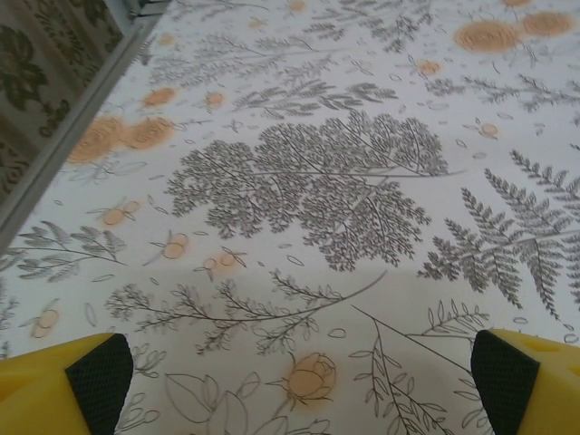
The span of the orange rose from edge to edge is 1.7 cm.
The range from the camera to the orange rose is 13.8 cm.
